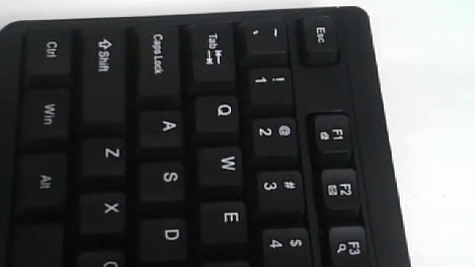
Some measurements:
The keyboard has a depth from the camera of 162 millimeters.
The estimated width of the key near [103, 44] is 15 millimeters.
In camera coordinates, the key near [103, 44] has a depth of 173 millimeters.
